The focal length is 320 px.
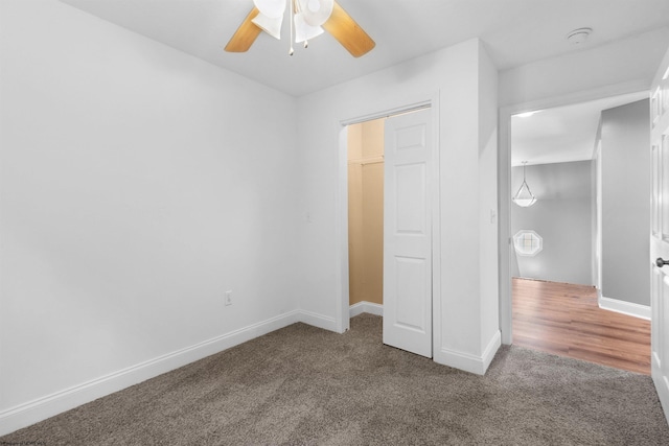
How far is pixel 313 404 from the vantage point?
77.0 inches

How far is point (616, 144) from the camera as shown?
396 cm

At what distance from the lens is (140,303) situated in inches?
89.2

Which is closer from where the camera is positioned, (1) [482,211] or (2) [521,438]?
(2) [521,438]

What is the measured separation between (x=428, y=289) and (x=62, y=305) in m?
2.51

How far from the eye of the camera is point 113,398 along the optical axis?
6.72 ft

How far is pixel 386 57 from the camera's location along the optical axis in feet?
8.53

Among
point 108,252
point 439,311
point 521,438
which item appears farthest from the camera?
point 439,311

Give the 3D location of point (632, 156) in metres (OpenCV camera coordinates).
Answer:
(3.59, -0.80, 3.82)

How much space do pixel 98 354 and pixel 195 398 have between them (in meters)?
0.69

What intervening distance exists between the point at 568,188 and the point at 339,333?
24.3ft

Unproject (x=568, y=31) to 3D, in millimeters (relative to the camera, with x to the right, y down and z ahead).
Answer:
(1626, -1331, 2213)

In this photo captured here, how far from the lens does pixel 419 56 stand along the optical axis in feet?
8.45

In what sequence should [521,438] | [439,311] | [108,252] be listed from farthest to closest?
1. [439,311]
2. [108,252]
3. [521,438]

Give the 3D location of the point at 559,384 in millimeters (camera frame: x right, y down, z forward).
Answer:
(1533, 1103, 2164)

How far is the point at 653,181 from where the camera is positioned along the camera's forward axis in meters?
2.02

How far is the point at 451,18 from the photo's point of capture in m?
2.08

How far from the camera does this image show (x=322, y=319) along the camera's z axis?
3.28m

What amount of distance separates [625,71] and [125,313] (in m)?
3.96

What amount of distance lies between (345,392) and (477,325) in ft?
3.48

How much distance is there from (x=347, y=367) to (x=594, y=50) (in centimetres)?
306

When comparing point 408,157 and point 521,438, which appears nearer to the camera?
point 521,438
